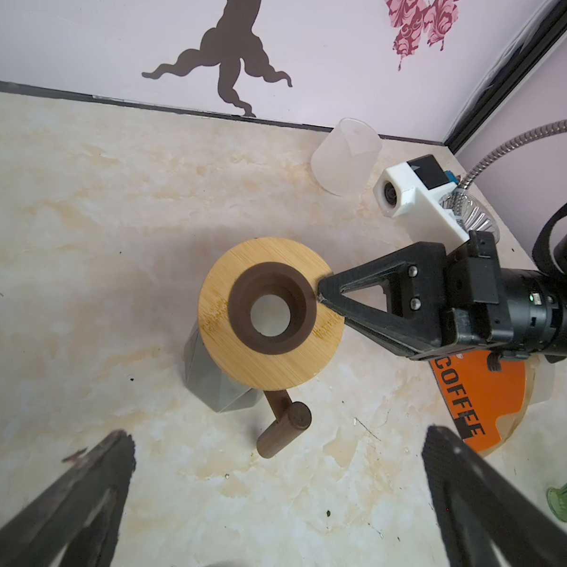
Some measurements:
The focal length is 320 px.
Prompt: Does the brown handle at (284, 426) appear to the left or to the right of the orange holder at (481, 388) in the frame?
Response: left

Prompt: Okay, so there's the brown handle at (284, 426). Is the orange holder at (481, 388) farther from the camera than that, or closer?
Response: farther

